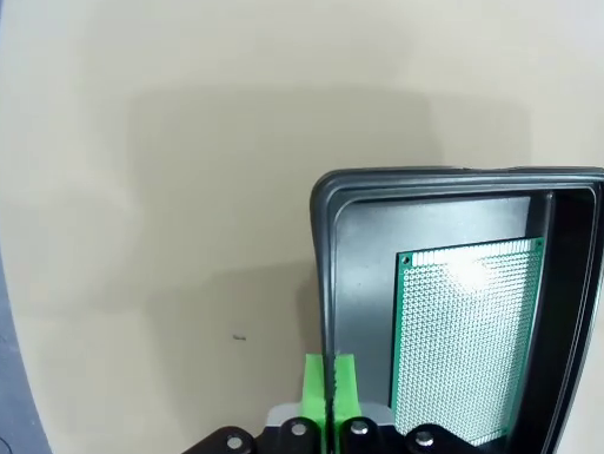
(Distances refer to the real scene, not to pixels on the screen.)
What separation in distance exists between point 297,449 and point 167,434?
131 millimetres

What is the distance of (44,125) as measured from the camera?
16.0cm

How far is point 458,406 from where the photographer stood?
171 mm

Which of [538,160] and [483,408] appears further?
[538,160]

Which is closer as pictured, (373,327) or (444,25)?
(373,327)

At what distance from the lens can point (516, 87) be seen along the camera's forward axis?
0.216m

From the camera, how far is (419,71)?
200 millimetres

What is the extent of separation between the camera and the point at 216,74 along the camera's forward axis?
177 millimetres

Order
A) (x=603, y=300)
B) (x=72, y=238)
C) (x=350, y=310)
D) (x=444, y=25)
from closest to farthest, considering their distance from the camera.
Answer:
(x=350, y=310), (x=72, y=238), (x=444, y=25), (x=603, y=300)

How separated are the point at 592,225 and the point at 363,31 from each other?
136mm

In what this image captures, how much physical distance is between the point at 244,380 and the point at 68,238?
0.355 feet

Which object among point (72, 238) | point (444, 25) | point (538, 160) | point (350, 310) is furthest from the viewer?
point (538, 160)

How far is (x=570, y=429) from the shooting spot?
0.285 metres

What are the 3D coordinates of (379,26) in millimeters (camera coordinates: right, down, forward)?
(37, -99, 191)

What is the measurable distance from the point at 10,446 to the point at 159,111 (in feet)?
4.493

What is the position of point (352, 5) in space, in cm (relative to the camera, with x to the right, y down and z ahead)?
(2.3, -10.8, 18.6)

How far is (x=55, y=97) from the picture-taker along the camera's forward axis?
16.0cm

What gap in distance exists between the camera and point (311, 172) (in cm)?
19.4

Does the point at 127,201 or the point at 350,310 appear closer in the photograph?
the point at 350,310

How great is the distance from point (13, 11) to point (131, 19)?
6.2cm

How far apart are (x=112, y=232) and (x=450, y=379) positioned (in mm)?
160

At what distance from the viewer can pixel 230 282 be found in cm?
19.2

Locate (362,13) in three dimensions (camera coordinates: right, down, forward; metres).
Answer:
(0.028, -0.104, 0.188)
